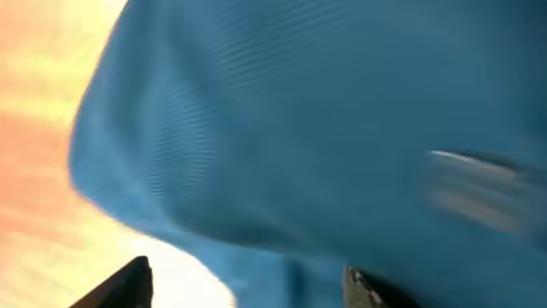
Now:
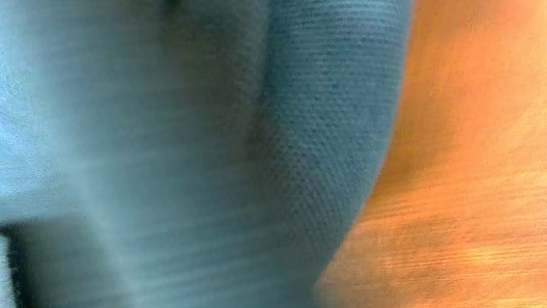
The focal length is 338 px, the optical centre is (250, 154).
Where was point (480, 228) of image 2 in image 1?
out of view
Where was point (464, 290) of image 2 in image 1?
out of view
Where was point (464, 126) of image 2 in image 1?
out of view
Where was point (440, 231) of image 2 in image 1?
out of view
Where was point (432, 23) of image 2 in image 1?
out of view
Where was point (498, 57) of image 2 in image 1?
out of view
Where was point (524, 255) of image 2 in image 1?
out of view
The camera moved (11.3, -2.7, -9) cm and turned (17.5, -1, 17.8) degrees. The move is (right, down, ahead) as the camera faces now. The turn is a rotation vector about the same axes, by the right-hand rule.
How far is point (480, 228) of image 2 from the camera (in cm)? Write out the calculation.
Same point in image 1: out of view, so can't triangulate
Depth by eye ≈ 15.7 cm
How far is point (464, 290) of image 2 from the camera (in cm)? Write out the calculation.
Same point in image 1: out of view, so can't triangulate
Depth by eye ≈ 16.6 cm
